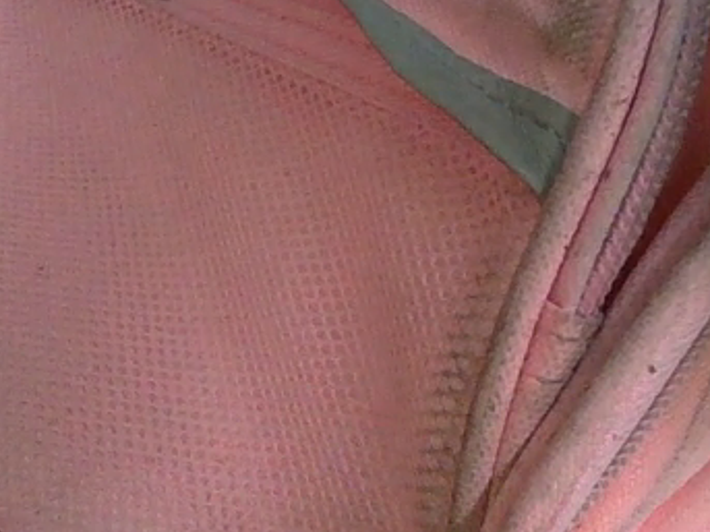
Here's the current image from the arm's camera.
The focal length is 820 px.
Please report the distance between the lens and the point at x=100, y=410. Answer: It's about 14.7 cm away.
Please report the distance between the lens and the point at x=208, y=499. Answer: It's about 13.2 cm away.
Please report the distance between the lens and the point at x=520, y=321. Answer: It's about 9.0 cm away.
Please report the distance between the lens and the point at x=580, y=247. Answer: It's about 9.0 cm away.
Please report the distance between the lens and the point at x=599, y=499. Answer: It's about 8.4 cm away.
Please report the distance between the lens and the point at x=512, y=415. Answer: It's about 8.9 cm away.
